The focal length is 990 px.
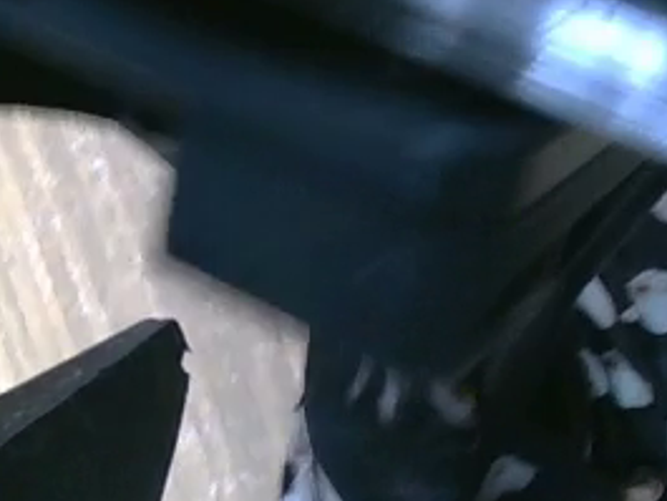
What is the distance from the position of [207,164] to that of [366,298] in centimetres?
1.2

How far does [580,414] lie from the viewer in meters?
0.154

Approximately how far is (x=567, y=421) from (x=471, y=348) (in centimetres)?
9.7

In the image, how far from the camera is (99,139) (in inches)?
8.60

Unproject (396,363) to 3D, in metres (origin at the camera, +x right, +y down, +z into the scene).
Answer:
(0.004, 0.007, 0.059)

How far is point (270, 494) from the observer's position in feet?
0.697

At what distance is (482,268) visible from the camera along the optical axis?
0.056m

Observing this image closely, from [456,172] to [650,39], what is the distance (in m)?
0.012

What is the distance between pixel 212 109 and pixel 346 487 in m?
0.091

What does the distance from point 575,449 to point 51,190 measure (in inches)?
5.18

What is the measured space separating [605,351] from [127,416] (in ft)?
0.258

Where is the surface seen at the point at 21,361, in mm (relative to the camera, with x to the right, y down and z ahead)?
(-68, 24, 232)

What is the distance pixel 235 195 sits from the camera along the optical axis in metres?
0.060

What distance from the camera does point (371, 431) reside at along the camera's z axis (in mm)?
129

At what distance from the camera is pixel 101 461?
0.419ft

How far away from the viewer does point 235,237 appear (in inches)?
2.40

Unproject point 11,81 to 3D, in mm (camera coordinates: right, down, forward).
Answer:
(-26, -14, 84)

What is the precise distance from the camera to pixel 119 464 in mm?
133
